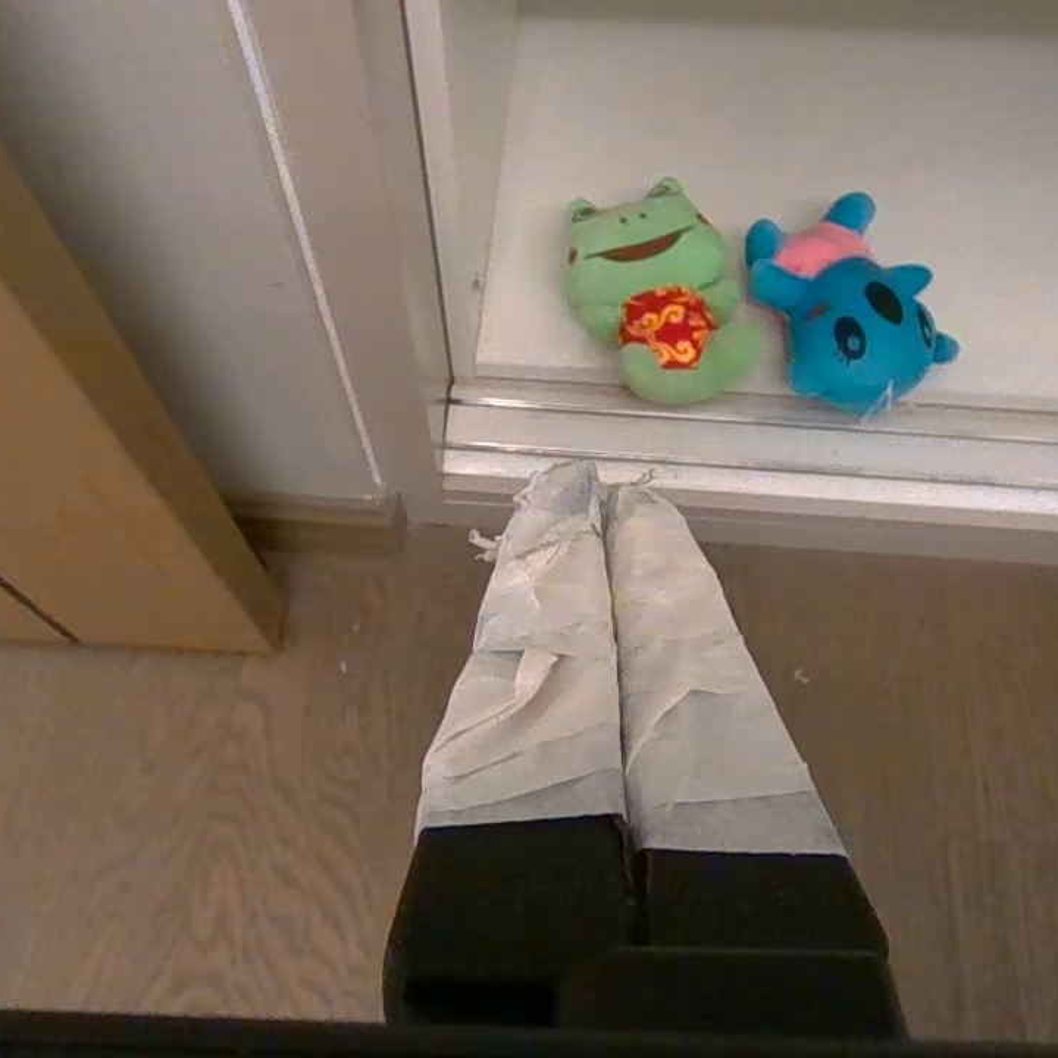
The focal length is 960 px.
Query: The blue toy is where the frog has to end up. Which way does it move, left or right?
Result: right
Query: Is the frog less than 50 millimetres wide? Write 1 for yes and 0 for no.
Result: 0
